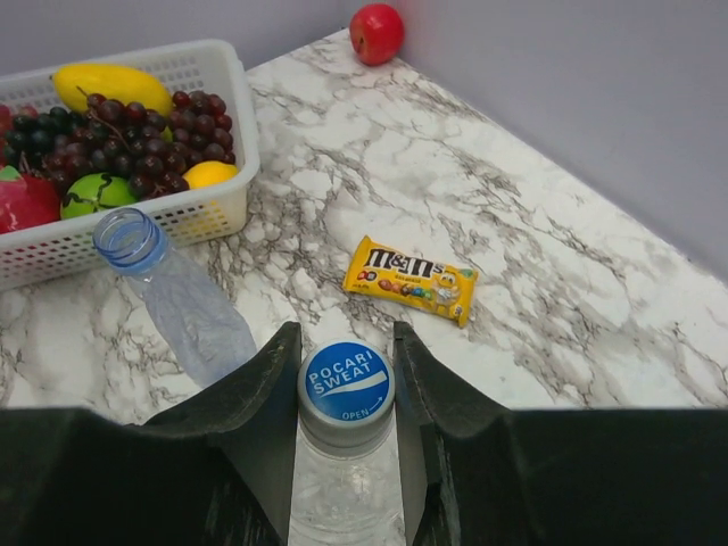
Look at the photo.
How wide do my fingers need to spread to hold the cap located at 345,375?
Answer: 0.027 m.
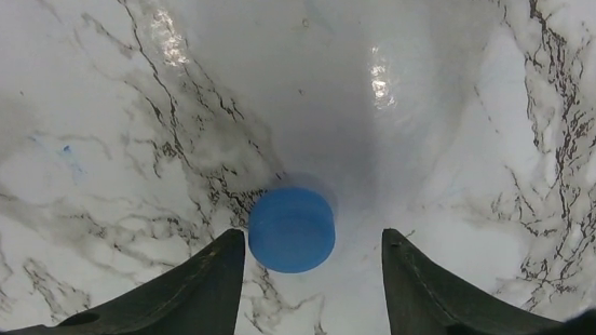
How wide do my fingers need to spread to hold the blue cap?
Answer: 0.031 m.
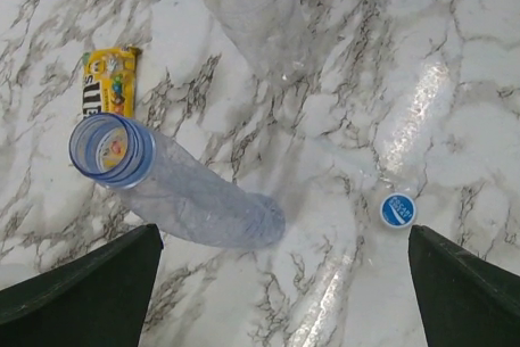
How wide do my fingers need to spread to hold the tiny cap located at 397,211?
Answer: 0.027 m.
